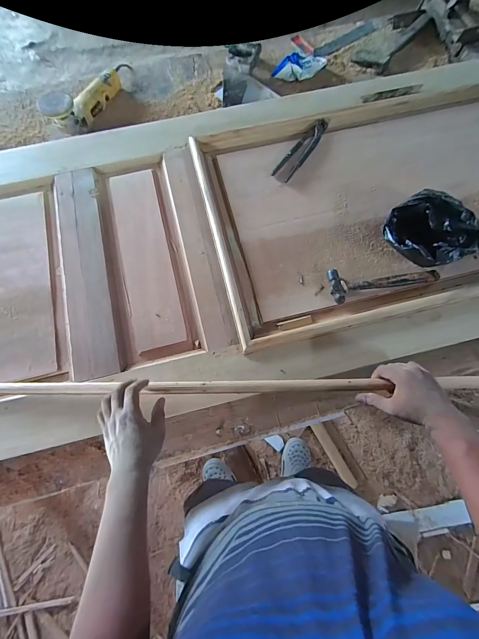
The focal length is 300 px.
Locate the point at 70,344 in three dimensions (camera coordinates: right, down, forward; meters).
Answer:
(-0.365, 0.053, 0.647)

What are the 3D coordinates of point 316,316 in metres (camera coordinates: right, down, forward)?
(0.171, -0.006, 0.666)

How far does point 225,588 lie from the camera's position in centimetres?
29.6

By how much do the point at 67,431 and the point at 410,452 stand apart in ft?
4.74

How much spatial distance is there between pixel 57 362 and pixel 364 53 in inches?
53.80

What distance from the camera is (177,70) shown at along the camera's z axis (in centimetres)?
102.1

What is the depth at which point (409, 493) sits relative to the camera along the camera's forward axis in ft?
4.41

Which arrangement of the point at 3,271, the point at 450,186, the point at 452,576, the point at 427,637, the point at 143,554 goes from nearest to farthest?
the point at 427,637 < the point at 143,554 < the point at 3,271 < the point at 450,186 < the point at 452,576

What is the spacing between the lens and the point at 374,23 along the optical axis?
43.50 inches

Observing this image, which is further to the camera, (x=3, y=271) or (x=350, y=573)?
(x=3, y=271)

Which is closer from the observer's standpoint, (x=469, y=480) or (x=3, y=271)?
(x=469, y=480)

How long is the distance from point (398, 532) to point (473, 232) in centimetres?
132.1

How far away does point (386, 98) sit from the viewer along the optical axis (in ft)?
2.77

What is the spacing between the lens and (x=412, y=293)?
68.5 cm

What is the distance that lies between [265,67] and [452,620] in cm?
135.6

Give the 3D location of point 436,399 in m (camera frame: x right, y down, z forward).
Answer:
(0.332, 0.135, 0.505)

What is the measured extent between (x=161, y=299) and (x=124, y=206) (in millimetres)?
279

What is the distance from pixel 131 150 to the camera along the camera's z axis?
32.50 inches

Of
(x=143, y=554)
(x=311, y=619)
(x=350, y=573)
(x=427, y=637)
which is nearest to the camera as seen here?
(x=427, y=637)

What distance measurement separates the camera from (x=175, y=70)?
40.17 inches

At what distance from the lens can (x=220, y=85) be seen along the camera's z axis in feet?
3.30

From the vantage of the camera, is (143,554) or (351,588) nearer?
(351,588)

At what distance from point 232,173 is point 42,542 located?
1.68m
